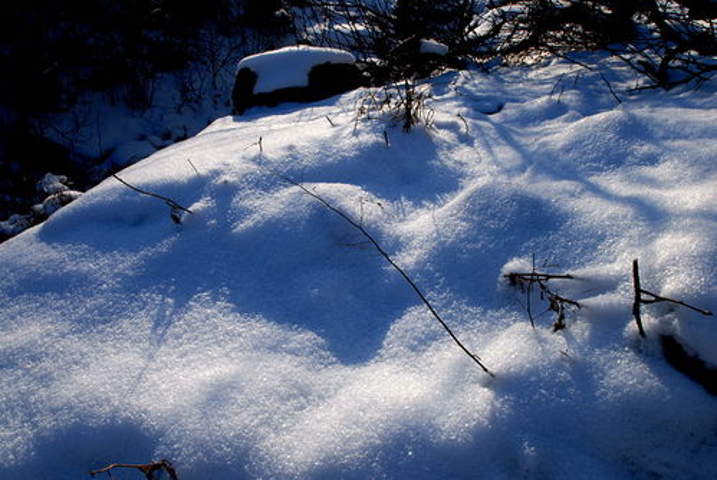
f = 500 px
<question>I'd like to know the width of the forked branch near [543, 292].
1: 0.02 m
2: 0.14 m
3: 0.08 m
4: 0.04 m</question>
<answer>2</answer>
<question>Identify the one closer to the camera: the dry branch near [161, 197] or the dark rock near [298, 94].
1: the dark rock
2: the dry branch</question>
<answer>2</answer>
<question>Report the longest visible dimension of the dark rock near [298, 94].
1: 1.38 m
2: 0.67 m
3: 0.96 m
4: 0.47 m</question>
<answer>2</answer>
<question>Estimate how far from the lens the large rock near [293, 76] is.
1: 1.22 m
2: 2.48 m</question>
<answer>2</answer>
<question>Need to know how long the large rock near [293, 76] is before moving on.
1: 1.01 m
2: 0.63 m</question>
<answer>2</answer>
